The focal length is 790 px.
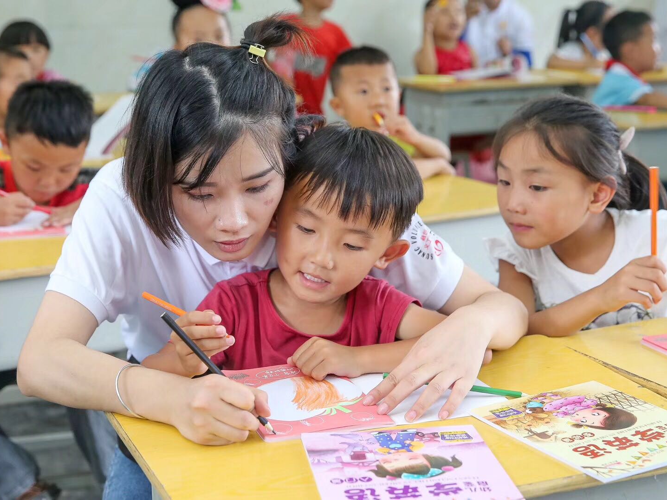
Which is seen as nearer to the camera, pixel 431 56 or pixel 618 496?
pixel 618 496

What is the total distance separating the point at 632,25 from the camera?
4.75 m

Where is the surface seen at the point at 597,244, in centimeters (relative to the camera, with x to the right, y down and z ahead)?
(56, -1, 169)

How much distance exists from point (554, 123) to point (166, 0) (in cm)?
499

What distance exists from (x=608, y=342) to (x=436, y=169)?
1442 mm

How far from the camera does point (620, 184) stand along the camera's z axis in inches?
63.6

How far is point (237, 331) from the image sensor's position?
1.23 m

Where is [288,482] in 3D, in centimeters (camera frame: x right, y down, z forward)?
(-5, 25, 85)

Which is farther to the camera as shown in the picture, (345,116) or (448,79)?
(448,79)

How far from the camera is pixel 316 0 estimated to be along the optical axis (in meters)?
4.55

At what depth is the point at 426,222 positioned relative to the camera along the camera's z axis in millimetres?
2134

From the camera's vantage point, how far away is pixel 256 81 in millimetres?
1143

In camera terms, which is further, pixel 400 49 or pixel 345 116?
pixel 400 49

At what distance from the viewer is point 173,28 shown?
12.0 ft

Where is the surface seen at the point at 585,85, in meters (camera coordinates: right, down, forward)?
(1.54, -1.01, 4.85)

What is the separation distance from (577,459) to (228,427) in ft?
1.31

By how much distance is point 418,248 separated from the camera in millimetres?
1362

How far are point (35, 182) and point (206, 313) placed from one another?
1.47 meters

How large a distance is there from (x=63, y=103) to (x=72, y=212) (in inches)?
15.5

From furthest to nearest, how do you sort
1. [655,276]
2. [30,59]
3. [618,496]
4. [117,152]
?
[30,59]
[117,152]
[655,276]
[618,496]

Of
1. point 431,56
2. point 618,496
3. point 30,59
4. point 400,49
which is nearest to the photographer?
point 618,496

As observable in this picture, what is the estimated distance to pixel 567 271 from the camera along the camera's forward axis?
1.68m

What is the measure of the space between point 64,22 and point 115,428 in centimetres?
537
